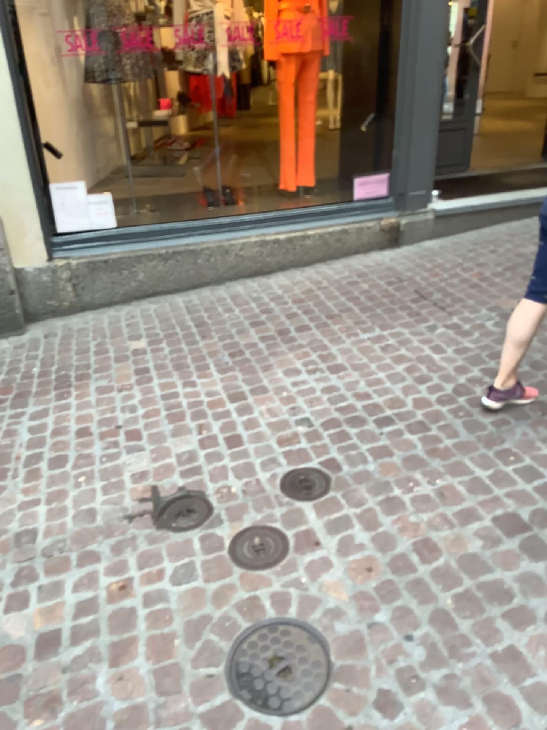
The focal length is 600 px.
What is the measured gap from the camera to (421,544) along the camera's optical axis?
1.99 m

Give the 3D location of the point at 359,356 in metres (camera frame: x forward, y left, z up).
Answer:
(3.14, -0.46, 0.00)

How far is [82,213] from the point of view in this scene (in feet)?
12.8

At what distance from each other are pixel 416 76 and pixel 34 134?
8.26ft

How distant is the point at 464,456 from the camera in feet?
7.80

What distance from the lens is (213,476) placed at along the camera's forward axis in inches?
94.7

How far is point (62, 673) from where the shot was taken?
168 cm

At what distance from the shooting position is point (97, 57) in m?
3.67

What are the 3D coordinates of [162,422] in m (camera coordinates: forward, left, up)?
(2.76, 0.51, -0.30)

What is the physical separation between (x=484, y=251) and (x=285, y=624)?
11.0 ft

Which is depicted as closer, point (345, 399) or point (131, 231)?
point (345, 399)

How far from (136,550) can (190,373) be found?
47.7 inches

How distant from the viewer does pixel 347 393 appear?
9.34 feet

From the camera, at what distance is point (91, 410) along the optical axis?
289 centimetres

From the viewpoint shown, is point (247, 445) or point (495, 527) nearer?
point (495, 527)

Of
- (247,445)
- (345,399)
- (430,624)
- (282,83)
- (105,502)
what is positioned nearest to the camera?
(430,624)

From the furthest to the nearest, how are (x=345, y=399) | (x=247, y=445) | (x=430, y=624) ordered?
(x=345, y=399)
(x=247, y=445)
(x=430, y=624)

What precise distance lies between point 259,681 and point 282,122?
385 cm

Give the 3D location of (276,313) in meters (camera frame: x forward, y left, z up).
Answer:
(3.69, -0.02, 0.27)

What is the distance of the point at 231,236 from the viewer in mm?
4129

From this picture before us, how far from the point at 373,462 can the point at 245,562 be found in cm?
70

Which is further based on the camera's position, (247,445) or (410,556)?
(247,445)

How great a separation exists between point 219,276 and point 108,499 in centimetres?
216
